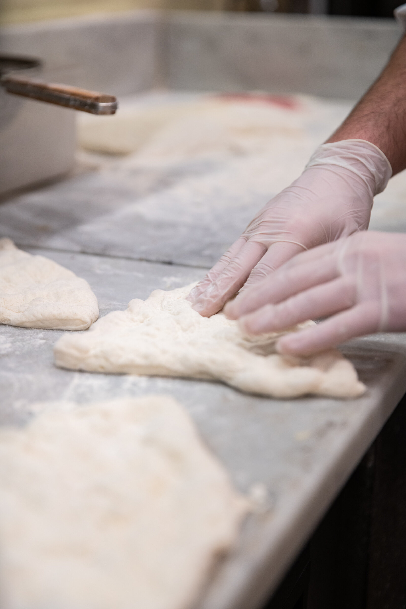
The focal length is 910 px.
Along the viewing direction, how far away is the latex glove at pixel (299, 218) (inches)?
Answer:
28.7 inches
